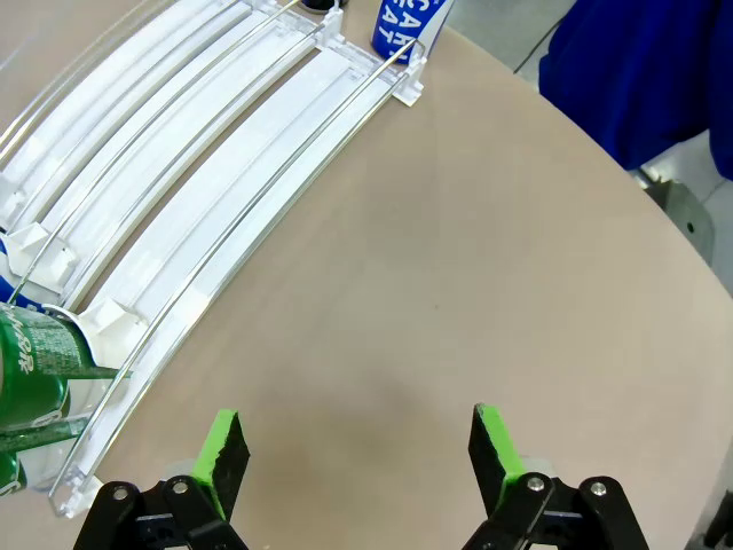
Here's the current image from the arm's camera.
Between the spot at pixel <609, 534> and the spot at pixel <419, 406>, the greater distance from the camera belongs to the spot at pixel <419, 406>.
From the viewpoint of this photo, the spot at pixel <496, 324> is 10.7 inches away.
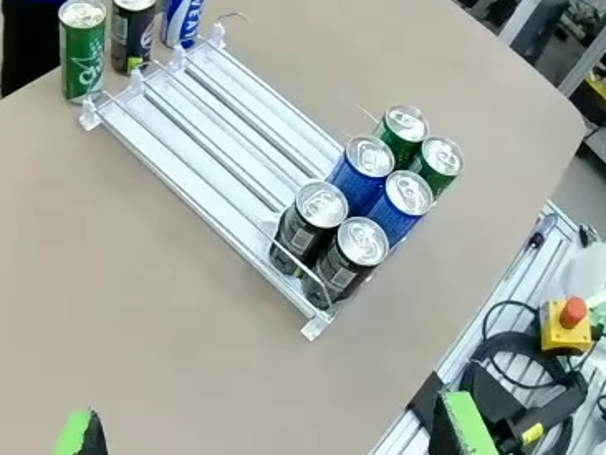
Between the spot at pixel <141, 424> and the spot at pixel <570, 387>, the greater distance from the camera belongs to the spot at pixel <570, 387>.
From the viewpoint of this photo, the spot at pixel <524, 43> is 95.7 inches away.
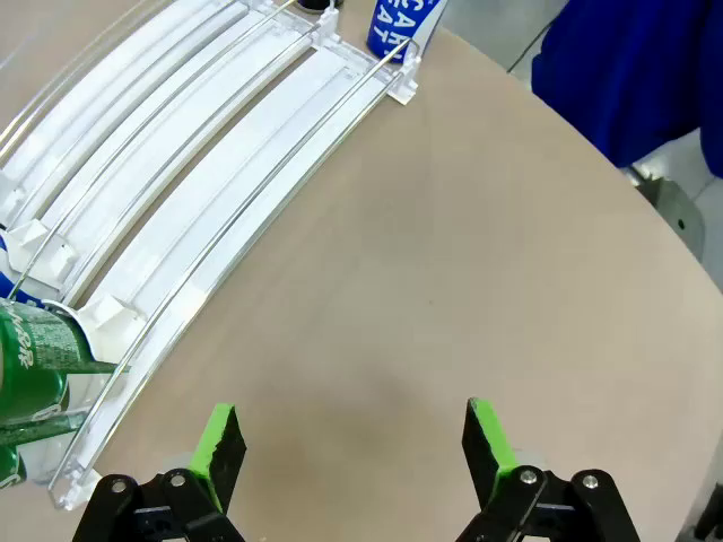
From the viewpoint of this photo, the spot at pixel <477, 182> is 11.5 inches away.
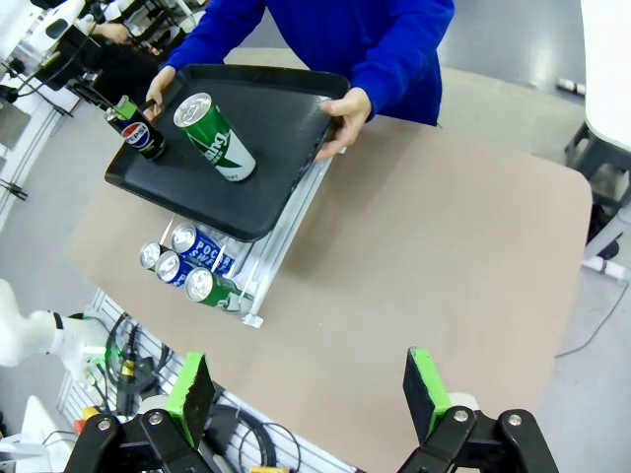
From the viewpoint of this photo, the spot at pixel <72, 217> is 93.9 inches away.
